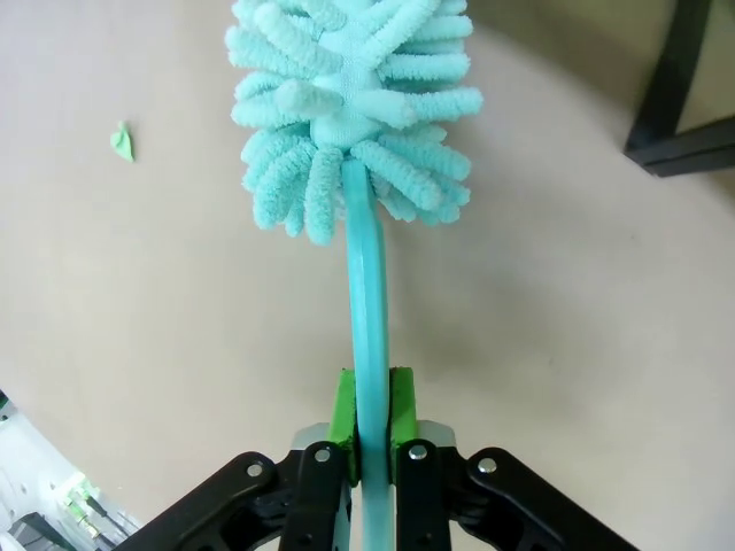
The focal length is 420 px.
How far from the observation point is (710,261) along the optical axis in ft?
0.552

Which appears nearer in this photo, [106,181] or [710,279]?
[710,279]

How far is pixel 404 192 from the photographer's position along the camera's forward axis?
0.097 m

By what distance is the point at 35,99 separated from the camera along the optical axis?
22.9cm

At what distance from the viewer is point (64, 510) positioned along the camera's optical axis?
404mm

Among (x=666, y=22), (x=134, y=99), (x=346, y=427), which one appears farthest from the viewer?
(x=134, y=99)

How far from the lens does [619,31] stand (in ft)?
0.517

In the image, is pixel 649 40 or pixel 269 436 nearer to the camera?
pixel 649 40

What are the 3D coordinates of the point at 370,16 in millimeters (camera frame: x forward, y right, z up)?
(92, 1, 69)

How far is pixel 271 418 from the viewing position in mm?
231

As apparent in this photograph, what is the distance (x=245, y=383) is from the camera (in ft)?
0.754

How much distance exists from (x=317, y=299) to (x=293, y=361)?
3.8cm

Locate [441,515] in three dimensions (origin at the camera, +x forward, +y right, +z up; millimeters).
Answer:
(78, 16, -49)

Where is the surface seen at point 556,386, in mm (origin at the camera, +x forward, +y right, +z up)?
(197, 98, -53)

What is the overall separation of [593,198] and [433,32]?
126 mm

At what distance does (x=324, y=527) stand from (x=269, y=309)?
15.5 cm

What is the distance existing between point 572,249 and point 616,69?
97mm

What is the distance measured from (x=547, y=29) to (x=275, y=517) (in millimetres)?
228

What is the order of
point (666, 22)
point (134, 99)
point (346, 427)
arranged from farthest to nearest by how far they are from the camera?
point (134, 99), point (666, 22), point (346, 427)

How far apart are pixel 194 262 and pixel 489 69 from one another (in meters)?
0.187

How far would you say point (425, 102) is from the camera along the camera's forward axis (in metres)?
0.094

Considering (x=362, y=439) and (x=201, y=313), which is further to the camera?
(x=201, y=313)

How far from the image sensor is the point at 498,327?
197mm
